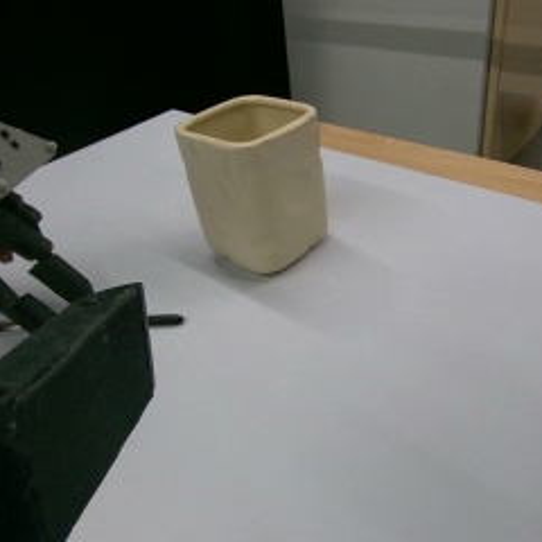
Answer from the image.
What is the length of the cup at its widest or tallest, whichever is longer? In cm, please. Roughly 13.3 centimeters.
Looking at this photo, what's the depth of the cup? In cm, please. 34.1 centimeters, roughly.
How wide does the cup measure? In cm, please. My estimate is 9.4 centimeters.
